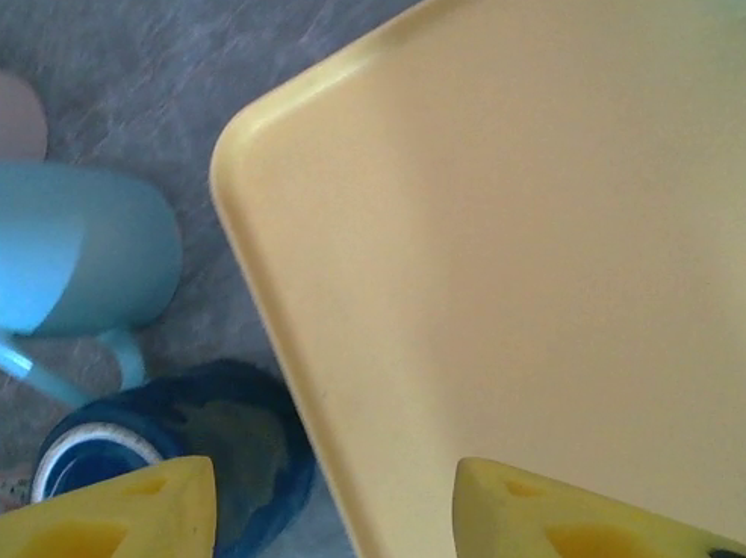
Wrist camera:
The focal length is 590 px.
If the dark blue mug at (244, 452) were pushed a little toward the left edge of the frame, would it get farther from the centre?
Yes
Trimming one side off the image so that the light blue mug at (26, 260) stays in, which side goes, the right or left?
Right
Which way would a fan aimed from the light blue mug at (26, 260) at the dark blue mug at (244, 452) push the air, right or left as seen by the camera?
Right
